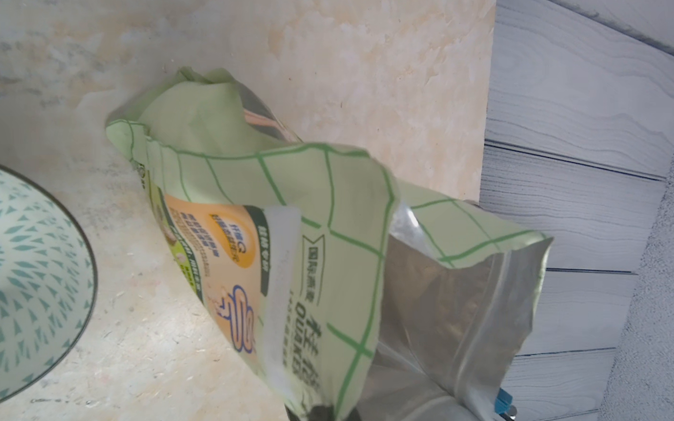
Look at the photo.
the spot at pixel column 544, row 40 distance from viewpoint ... 46.6 cm
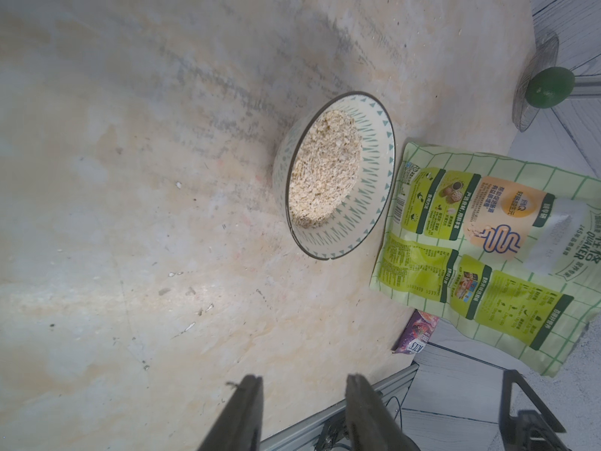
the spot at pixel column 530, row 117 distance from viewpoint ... 53.2 cm
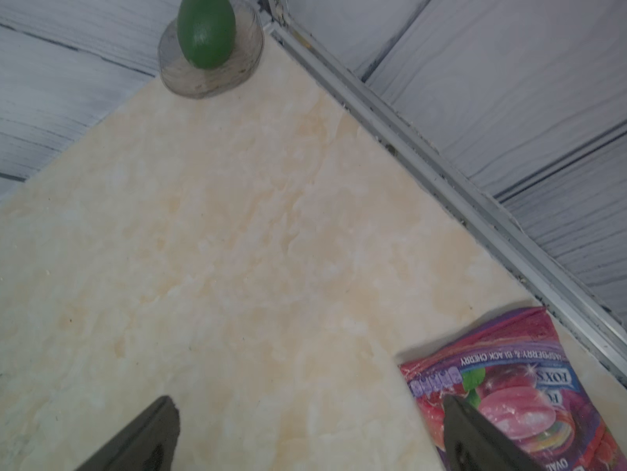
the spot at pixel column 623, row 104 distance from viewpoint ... 17.6 cm
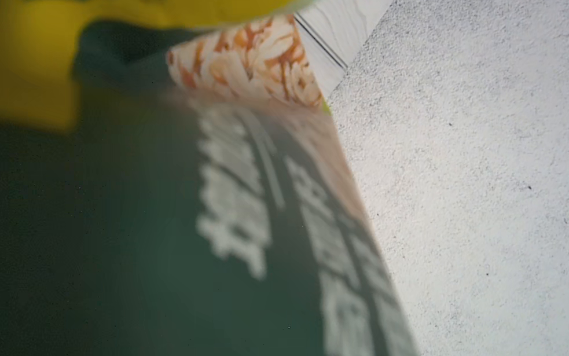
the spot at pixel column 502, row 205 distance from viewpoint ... 50.3 cm
